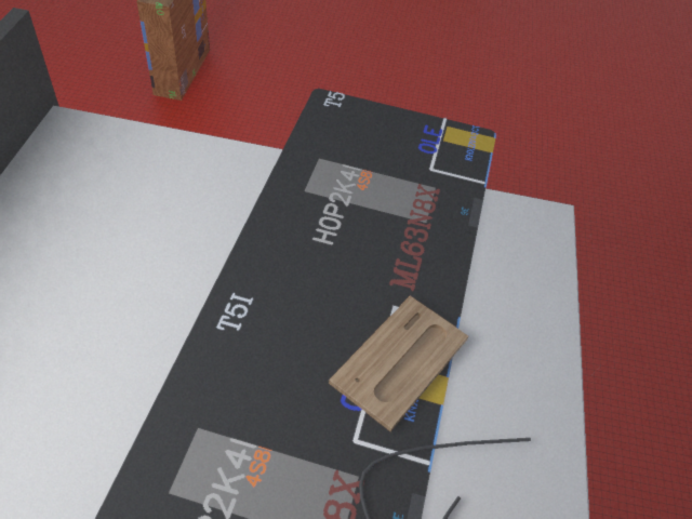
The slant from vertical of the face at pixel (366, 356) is 90 deg.
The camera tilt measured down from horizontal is 51 deg.
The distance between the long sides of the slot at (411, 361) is 0.02 m.
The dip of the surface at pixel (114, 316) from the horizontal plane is 0 deg.
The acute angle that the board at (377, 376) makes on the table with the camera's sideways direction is 51 deg.
